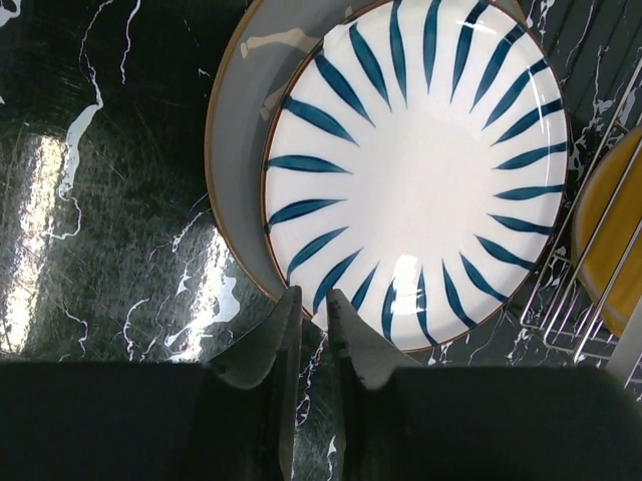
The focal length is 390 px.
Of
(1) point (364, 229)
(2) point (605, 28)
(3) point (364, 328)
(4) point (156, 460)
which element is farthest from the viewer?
(2) point (605, 28)

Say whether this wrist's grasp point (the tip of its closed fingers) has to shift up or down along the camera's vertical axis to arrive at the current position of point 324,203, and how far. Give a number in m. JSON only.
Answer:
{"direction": "up", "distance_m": 0.041}

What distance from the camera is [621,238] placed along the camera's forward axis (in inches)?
10.39

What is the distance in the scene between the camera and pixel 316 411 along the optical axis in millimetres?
296

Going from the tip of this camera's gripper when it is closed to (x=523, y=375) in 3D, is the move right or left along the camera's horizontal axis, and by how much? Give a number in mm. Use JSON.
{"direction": "right", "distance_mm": 20}

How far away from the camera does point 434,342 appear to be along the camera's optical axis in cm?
25.4

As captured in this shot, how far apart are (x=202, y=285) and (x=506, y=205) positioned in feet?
0.65

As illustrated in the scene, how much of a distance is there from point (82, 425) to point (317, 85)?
179mm

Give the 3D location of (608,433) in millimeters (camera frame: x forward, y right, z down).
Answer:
(31, 23, 15)

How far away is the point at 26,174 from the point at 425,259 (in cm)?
21.8

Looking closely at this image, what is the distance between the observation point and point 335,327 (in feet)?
0.33

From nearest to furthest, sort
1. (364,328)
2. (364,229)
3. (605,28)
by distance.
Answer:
(364,328) < (364,229) < (605,28)

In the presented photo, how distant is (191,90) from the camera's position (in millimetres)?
196

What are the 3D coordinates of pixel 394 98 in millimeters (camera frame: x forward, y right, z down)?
(207, 38, -77)

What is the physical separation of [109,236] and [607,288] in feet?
1.00

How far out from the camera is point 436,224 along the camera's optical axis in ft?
0.80

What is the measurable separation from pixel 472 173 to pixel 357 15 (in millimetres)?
117

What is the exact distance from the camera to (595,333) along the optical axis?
0.42m

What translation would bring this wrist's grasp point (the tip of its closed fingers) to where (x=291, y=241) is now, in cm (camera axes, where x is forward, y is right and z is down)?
(5.8, -1.4, -2.1)

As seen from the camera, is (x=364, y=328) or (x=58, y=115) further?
(x=58, y=115)

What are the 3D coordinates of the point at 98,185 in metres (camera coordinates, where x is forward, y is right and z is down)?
(0.193, -0.111, -0.029)

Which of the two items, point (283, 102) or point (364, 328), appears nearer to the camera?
point (364, 328)

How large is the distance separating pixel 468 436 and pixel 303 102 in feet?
0.58

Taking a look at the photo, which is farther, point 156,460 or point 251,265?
point 251,265

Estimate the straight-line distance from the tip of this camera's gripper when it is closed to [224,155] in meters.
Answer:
0.08

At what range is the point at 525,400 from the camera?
33 mm

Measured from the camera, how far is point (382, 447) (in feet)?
0.17
